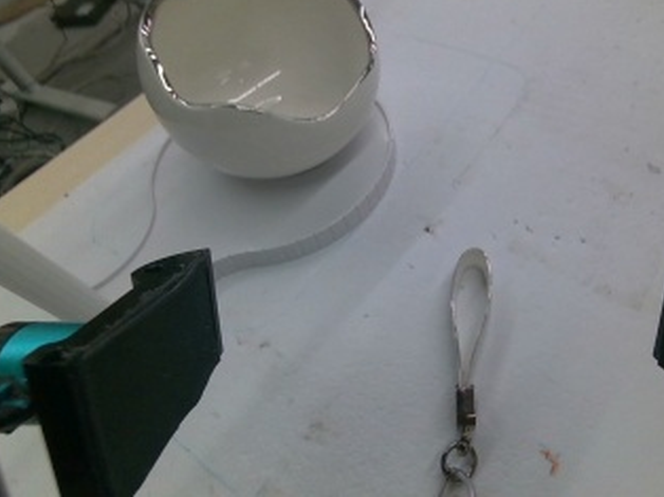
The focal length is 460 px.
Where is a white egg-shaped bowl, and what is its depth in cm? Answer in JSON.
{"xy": [259, 58], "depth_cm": 30.6}
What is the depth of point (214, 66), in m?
0.290
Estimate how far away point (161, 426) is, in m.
0.071
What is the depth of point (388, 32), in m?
0.406
